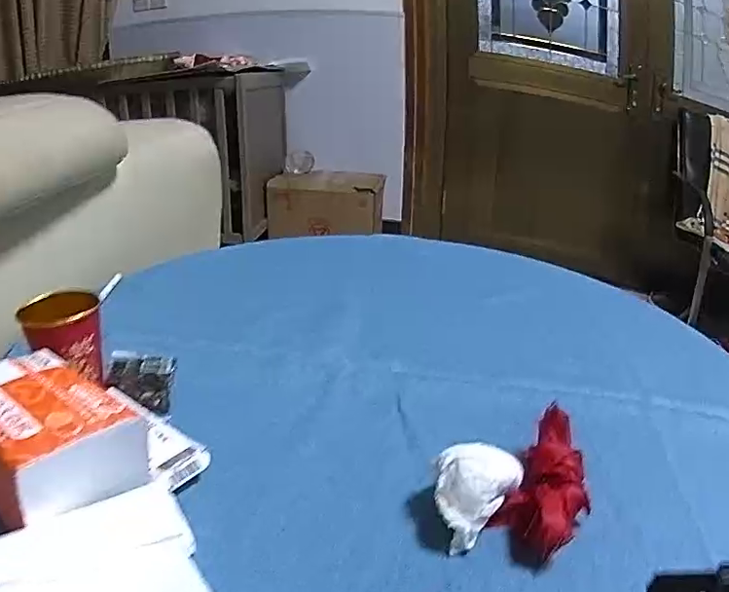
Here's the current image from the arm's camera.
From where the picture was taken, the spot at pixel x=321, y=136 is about 271.3 centimeters away.
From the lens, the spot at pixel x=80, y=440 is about 30.0 centimeters away.
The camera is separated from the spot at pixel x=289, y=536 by 34.3 centimeters.
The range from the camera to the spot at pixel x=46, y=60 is 256.7 centimeters.
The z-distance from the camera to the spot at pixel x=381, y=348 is 59.1 centimeters.
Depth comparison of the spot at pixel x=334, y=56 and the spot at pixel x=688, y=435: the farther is the spot at pixel x=334, y=56.
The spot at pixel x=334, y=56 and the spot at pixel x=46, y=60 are 140.4 centimeters apart.
